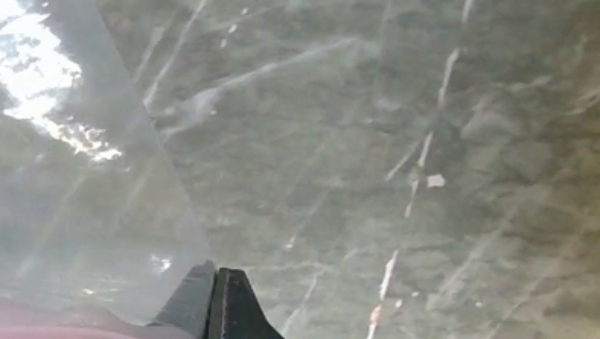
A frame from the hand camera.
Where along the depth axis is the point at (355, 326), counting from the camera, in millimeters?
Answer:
318 mm
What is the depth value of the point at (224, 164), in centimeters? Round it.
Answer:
33 cm
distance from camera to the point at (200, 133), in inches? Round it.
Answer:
13 in
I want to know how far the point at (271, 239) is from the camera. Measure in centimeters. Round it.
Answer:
33 cm
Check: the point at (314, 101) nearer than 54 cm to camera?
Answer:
yes
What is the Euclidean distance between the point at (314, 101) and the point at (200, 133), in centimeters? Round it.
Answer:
6 cm
